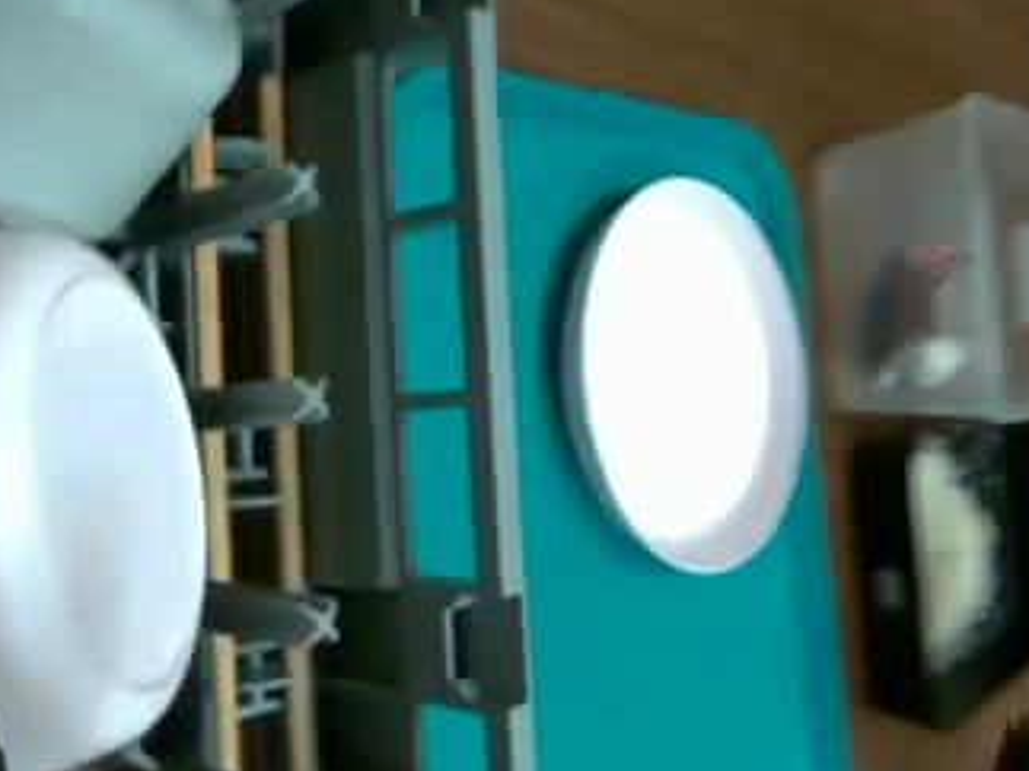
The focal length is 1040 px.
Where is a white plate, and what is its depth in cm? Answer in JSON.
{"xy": [683, 380], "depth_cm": 50.0}
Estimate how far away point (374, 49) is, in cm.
30.2
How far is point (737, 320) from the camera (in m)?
0.535
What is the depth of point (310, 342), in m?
0.322
